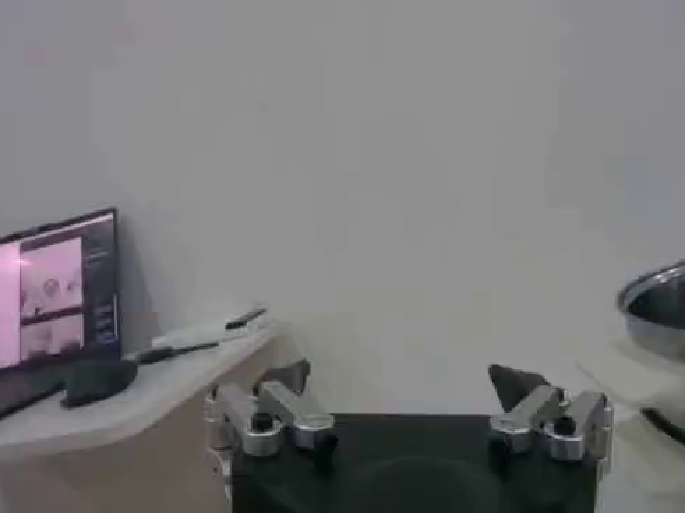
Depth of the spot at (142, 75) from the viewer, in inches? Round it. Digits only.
32
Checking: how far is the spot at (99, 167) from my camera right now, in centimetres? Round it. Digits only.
85
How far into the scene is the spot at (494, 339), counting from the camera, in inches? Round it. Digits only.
26
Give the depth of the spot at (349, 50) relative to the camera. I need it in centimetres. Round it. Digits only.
69
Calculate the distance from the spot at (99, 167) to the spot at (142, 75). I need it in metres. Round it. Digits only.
0.18
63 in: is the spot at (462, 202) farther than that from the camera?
No
